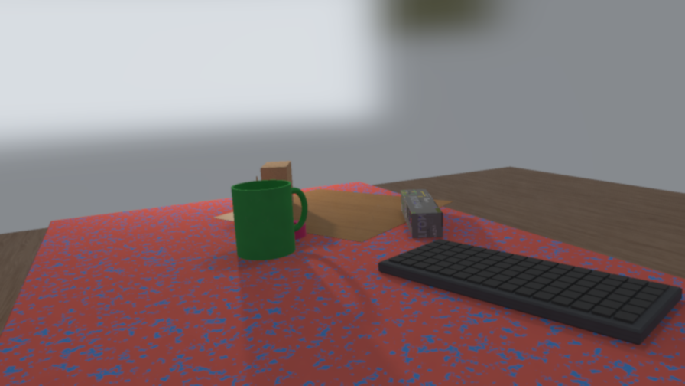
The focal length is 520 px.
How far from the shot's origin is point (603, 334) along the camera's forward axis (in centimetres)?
46.5

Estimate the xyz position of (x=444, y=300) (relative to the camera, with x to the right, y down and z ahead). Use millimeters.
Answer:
(110, 116, 561)

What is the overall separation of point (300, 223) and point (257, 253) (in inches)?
3.97

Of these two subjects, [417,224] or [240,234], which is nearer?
[240,234]

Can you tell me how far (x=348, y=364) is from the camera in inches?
17.31

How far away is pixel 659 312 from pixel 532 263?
0.15 metres

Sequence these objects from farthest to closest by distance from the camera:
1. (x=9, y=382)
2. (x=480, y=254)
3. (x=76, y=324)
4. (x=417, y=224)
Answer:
1. (x=417, y=224)
2. (x=480, y=254)
3. (x=76, y=324)
4. (x=9, y=382)

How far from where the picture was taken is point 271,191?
715 mm

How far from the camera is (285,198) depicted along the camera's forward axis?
73.3 centimetres

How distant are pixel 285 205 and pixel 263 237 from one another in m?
0.06

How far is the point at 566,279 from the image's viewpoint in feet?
1.83

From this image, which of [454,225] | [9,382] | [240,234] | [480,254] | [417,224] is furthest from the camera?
[454,225]

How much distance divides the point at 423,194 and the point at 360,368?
530 mm

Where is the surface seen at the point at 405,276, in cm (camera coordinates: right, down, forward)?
(7.6, 10.0, 62.6)

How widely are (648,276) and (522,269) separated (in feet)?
0.49

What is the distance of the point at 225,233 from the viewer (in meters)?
0.88

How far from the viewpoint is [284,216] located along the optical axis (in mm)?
733

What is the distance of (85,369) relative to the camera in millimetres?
453

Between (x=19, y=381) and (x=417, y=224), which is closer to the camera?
(x=19, y=381)

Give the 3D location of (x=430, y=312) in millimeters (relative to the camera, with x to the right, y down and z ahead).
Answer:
(91, 122, 534)

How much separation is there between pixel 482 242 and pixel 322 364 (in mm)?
398

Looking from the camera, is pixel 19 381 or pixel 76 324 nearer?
pixel 19 381

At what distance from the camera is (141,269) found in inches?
28.25
